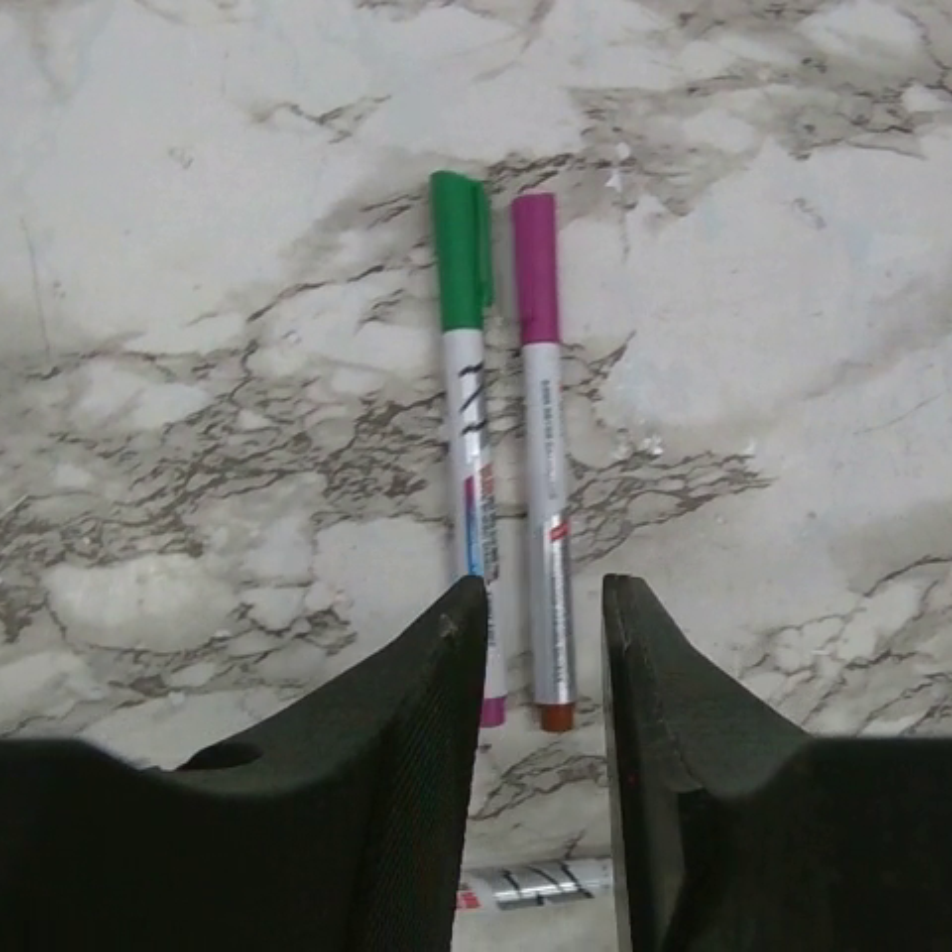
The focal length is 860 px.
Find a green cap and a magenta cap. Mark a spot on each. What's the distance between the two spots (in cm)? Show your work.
Green cap: at (459, 193), depth ≈ 21.8 cm
Magenta cap: at (534, 207), depth ≈ 22.6 cm
Offset across the image ≈ 1.9 cm
Depth offset = 22.6 − 21.8 = 0.8 cm
Distance = √(offset across the image² + depth offset²) = √(1.9² + 0.8²) = 2.1 cm
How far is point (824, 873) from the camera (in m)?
0.032
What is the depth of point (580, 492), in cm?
23.3
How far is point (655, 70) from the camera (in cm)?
24.9
